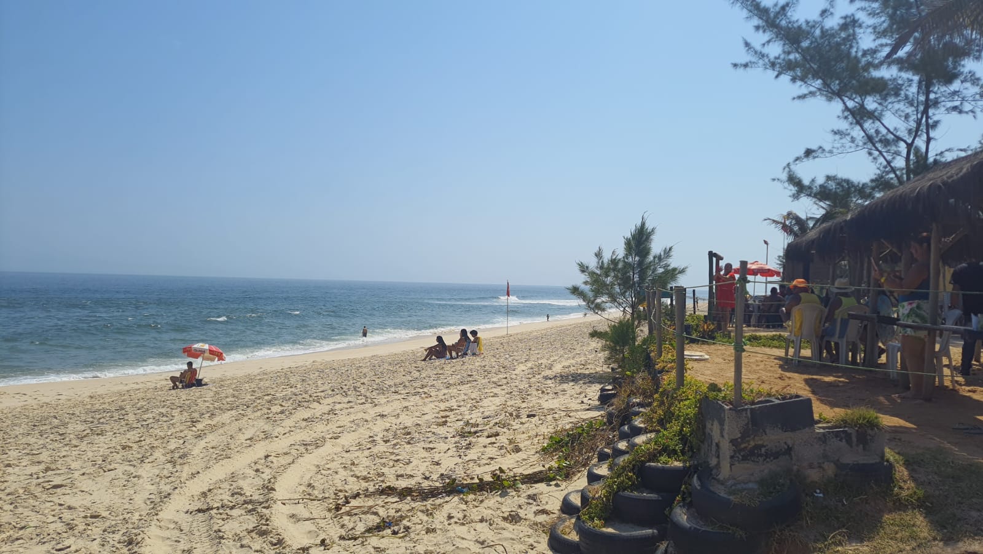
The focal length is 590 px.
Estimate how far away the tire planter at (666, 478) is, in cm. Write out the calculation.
Opposite edges: (638, 471), (686, 476)
Real size ≈ 33.0 cm
Apparent size = √((686 - 638)² + (476 - 471)²) = 48 px
Distance = focal length × real size / apparent size = 590 × 33.0 / 48 = 405.6 cm
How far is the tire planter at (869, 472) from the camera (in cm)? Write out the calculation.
Opposite edges: (838, 471), (893, 471)
Real size ≈ 33.4 cm
Apparent size = 893 - 838 = 55 px
Distance = focal length × real size / apparent size = 590 × 33.4 / 55 = 358.3 cm
